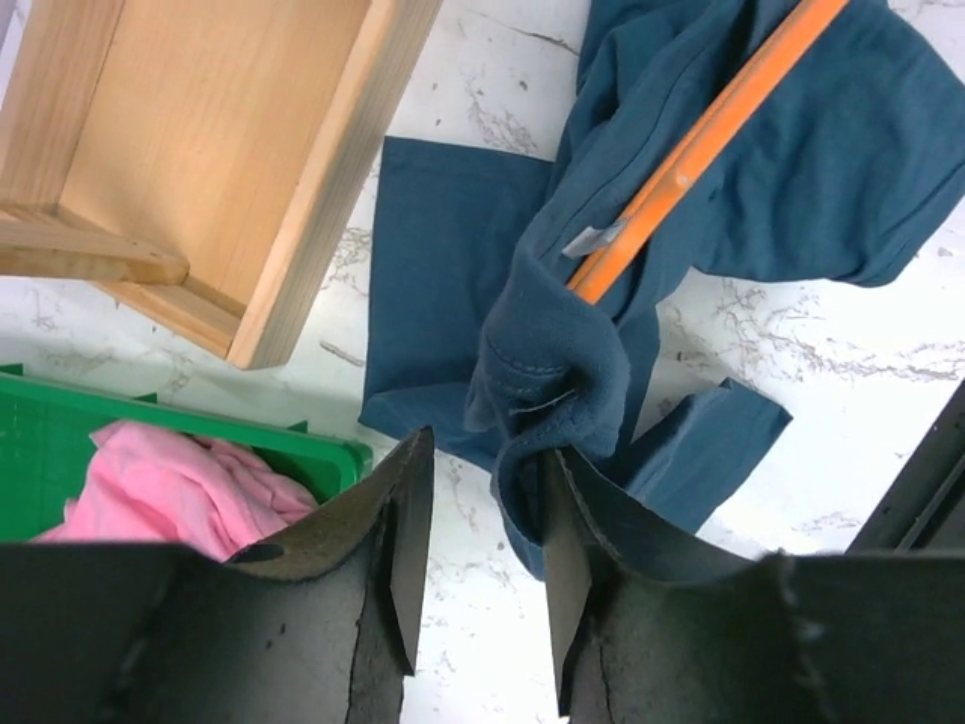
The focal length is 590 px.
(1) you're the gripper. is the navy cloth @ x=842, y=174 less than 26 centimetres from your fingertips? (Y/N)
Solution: Y
